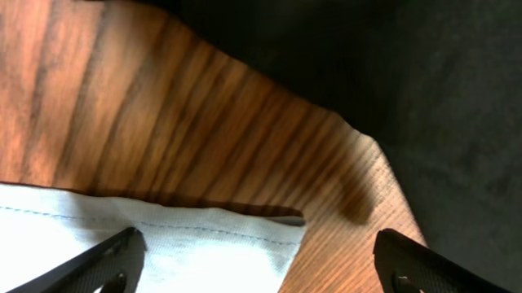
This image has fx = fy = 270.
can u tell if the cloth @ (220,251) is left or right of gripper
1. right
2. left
2
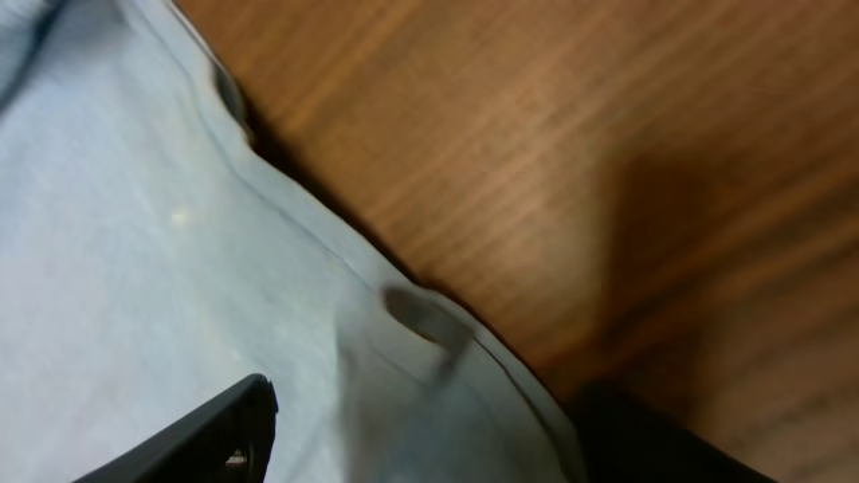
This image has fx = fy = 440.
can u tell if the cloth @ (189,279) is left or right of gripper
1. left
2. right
1
